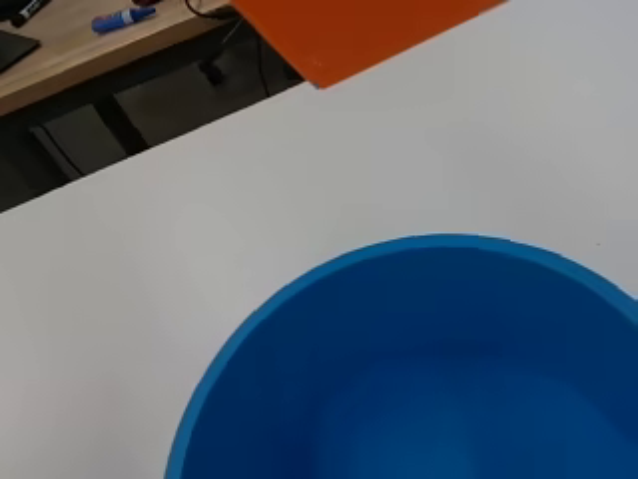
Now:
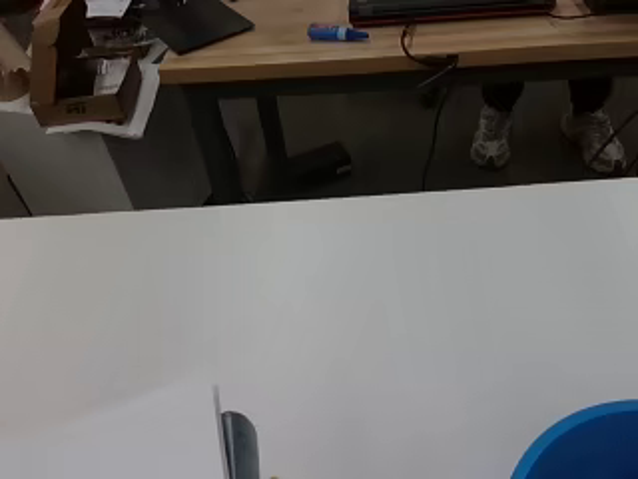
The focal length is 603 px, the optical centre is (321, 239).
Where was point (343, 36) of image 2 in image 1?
[130, 18]
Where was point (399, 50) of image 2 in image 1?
[189, 13]
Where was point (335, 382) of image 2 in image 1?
[90, 379]
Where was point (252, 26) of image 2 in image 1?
[39, 43]
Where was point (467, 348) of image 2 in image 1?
[237, 283]
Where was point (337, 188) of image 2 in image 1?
hidden
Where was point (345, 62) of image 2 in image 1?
[138, 44]
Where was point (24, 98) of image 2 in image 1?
out of view
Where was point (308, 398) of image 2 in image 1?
[58, 410]
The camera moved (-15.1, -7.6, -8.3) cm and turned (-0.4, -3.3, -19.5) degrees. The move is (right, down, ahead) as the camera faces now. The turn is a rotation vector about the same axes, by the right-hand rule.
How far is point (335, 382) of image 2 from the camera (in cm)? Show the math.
In image 1: (90, 379)
Lens distortion: small
Without the rotation = (90, 379) rotated by (0.4, 3.3, 19.5) degrees = (97, 294)
Shift in x = 97 − 335 = -238 px
Pixels from centre = 97 − 321 = -224 px
Depth = (focal length × move right − pixels from centre × move ahead) ÷ shift = (603 × (-15.1) − (-224) × (-8.3)) ÷ (-238) = (-9105.3 − 1859.2) ÷ (-238) = -10964.5 ÷ (-238) = 46.1 cm
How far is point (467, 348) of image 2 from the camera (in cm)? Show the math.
In image 1: (237, 283)
Lens distortion: small
Without the rotation = (237, 283) rotated by (0.4, 3.3, 19.5) degrees = (262, 254)
Shift in x = 262 − 467 = -205 px
Pixels from centre = 262 − 321 = -59 px
Depth = (focal length × move right − pixels from centre × move ahead) ÷ shift = (603 × (-15.1) − (-59) × (-8.3)) ÷ (-205) = (-9105.3 − 489.7) ÷ (-205) = -9595 ÷ (-205) = 46.8 cm
